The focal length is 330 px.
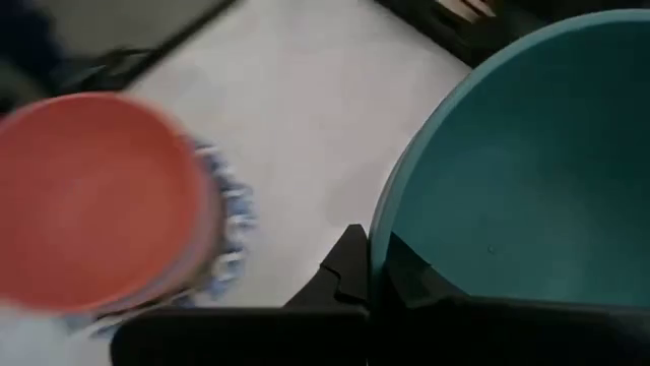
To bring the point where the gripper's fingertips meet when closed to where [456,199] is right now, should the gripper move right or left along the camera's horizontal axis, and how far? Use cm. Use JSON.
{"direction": "right", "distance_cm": 4.1}

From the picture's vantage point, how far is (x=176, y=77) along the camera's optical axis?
0.443 meters

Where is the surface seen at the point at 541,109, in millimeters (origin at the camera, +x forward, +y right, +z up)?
(127, 83, 29)

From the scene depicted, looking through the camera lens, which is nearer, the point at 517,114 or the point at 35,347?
the point at 517,114

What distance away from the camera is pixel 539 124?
0.131 metres

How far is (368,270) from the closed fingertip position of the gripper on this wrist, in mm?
28

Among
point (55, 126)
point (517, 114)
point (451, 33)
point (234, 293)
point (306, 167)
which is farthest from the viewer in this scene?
point (451, 33)

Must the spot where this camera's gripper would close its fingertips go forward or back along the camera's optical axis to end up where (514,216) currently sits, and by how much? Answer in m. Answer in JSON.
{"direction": "forward", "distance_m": 0.031}

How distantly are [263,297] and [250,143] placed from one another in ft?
0.644

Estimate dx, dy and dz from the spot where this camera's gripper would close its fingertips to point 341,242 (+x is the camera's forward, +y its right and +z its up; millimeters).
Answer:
(-19, -7, 3)

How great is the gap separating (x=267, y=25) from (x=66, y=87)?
29.7 centimetres

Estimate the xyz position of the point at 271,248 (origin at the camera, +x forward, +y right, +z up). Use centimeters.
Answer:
(39.3, -6.8, -7.7)

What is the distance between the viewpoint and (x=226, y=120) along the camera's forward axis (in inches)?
17.37

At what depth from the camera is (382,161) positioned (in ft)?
1.598

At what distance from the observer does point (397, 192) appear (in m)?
0.084

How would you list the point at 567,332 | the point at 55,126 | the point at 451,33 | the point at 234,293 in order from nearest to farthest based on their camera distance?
the point at 567,332
the point at 55,126
the point at 234,293
the point at 451,33

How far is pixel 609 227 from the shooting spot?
0.145 meters

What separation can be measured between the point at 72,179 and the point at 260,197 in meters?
0.196

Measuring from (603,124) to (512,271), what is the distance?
7.1 centimetres

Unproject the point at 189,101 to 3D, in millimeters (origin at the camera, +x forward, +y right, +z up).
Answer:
(436, -185, 111)

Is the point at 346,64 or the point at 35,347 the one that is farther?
the point at 346,64

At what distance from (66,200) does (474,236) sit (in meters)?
0.291

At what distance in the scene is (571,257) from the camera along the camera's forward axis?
0.481ft

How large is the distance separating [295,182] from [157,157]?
0.642ft

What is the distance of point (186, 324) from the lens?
0.034 m

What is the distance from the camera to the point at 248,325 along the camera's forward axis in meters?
0.034

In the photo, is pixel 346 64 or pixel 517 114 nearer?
pixel 517 114
